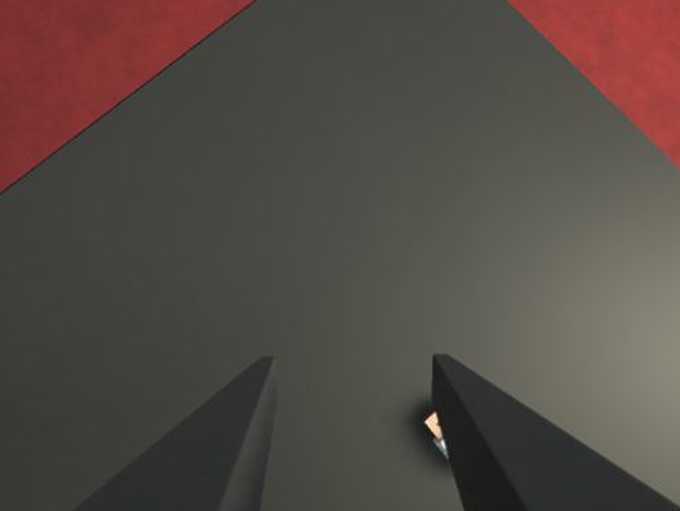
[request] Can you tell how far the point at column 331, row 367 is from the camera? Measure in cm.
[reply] 20.4 cm
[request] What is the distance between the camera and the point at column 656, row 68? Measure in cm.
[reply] 138.3 cm
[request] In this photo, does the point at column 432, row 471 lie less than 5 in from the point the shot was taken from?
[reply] no
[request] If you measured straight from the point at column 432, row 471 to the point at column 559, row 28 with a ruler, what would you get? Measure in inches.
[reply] 57.2 in
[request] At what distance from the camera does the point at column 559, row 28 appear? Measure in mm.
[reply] 1355 mm
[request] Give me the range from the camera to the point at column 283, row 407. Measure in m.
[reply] 0.199 m
